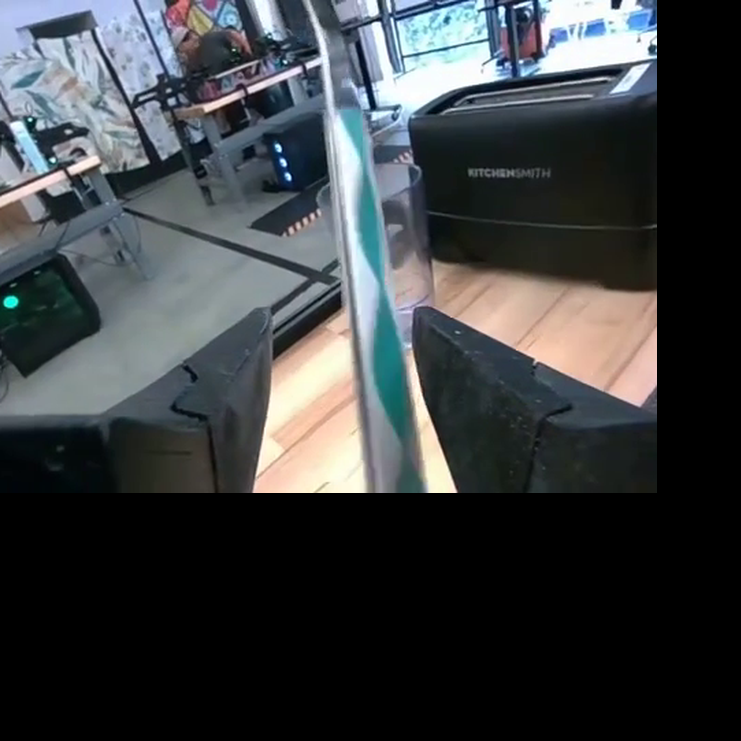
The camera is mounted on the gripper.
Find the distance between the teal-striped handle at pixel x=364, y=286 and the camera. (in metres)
0.11 meters.
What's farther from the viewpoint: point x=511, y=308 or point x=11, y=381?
Point x=11, y=381.
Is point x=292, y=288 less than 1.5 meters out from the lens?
No.
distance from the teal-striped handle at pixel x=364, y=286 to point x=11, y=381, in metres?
2.75 meters.
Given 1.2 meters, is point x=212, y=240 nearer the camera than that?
No.
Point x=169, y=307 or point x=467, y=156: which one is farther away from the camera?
Point x=169, y=307.
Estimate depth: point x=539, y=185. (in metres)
0.39 meters.
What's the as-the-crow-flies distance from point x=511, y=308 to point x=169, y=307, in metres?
2.29 meters.
